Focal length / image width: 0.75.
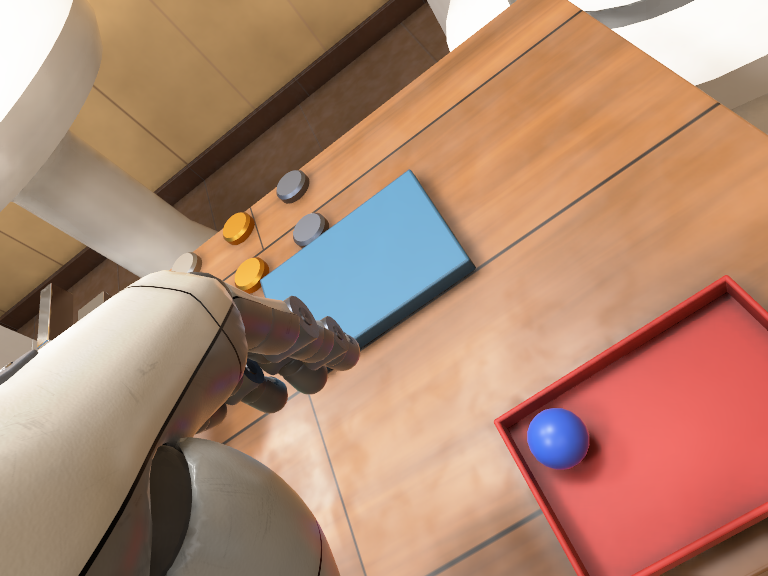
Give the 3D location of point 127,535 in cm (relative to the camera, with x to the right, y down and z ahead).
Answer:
(-3.4, 3.3, 7.7)

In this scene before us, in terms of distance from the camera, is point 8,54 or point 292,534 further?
point 8,54

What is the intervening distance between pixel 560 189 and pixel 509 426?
0.150m

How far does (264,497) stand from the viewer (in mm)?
98

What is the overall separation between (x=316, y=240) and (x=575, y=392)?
21.9 cm

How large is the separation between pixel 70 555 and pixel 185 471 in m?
0.025

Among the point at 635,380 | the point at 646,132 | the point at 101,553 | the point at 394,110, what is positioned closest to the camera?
the point at 101,553

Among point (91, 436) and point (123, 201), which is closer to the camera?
point (91, 436)

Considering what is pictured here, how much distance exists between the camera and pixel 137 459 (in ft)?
0.281

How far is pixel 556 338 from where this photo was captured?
313 millimetres

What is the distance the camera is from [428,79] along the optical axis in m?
0.473

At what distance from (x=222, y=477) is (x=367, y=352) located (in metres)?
0.279

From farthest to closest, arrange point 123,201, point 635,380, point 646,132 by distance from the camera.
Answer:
point 123,201, point 646,132, point 635,380

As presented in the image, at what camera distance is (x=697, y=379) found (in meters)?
0.266

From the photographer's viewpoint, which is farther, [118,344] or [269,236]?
[269,236]

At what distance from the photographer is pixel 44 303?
2.885 ft

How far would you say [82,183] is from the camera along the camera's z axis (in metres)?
1.147

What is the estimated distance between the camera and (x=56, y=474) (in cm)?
7.4

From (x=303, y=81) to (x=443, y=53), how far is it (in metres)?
0.514

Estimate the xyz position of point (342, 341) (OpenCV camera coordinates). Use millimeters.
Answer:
(-15, 19, 206)

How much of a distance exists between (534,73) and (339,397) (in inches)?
10.36

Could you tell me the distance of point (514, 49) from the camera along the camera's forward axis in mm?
438

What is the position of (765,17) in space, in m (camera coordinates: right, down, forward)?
(0.349, -0.247, 0.535)
